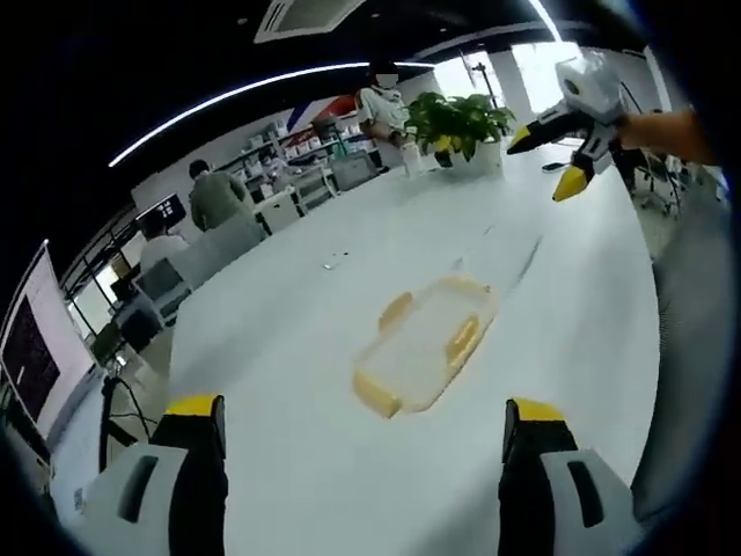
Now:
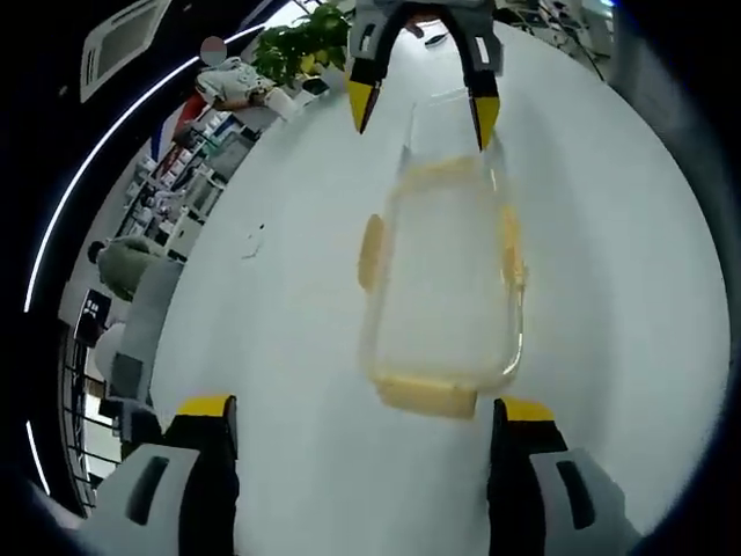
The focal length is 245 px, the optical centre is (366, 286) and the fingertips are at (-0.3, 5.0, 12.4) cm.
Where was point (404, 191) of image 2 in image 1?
[439, 287]
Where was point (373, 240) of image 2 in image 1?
[397, 308]
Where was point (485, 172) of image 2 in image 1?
[492, 301]
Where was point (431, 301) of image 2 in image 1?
[407, 355]
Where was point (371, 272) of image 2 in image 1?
[384, 325]
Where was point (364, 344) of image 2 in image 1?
[359, 359]
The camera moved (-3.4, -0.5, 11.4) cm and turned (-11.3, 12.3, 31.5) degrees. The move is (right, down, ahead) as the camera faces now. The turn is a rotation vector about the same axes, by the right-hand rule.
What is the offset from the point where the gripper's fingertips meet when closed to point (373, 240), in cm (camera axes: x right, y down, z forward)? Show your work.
Match in image 1: (397, 308)
Lens distortion: small
Corrected for the turn = (397, 308) rotated by (11.3, -12.3, -31.5) degrees = (341, 256)
Shift in x = 341 - 373 = -32 px
Pixels from centre = 341 - 366 = -25 px
Depth = (focal length * move right - pixels from centre * move ahead) / shift = (245 * (-3.4) - (-25) * 11.4) / (-32) = (-833 - (-285)) / (-32) = -548 / (-32) = 17.1 cm
Right of the camera = (x - centre x) * depth / focal length = (373 - 366) * 17.1 / 245 = 0.5 cm
Down from the camera = (y - centre y) * depth / focal length = (240 - 286) * 17.1 / 245 = -3.2 cm
From the fingertips = (right, down, depth) - fingertips = (0.5, -3.2, 17.1) - (-0.3, 5.0, 12.4) = (0.8, -8.2, 4.7) cm
Between the fingers? no
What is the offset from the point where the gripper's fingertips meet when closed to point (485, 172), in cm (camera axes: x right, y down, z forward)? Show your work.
Match in image 1: (492, 301)
Lens distortion: too large to triangulate
Depth by eye ≈ 17.8 cm
Right of the camera ≈ 10.4 cm
Down from the camera ≈ -10.0 cm
From the fingertips = (right, down, depth) - fingertips = (10.4, -10.0, 17.8) - (-0.3, 5.0, 12.4) = (10.7, -15.0, 5.4) cm
Between the fingers? no
